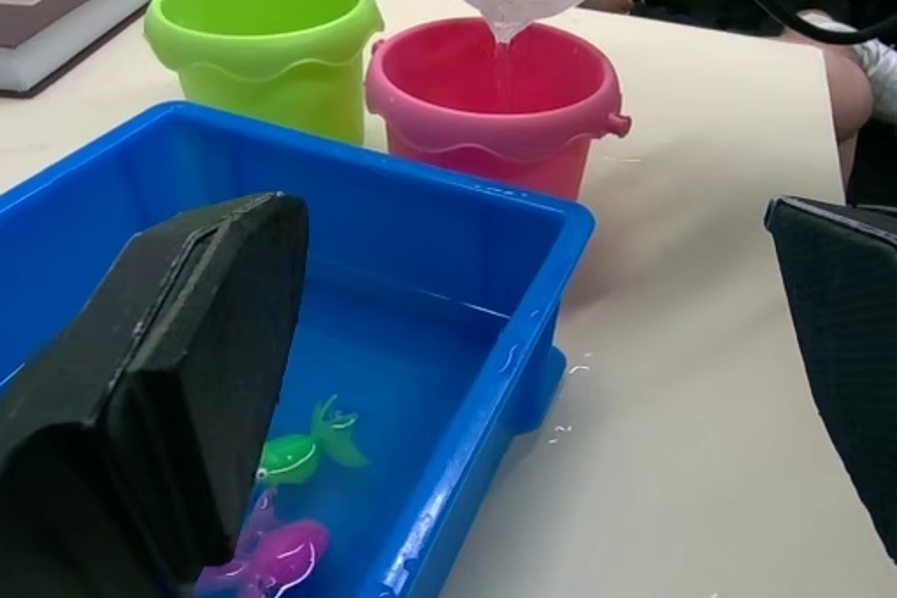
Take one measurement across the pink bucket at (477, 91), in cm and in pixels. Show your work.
Real size: about 11.1 cm
Edges: (372, 64), (626, 131)
Apparent size = sqrt((626 - 372)^2 + (131 - 64)^2) = 263 px
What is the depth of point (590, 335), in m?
0.301
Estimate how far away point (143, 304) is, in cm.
6.1
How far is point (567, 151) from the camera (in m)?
0.282
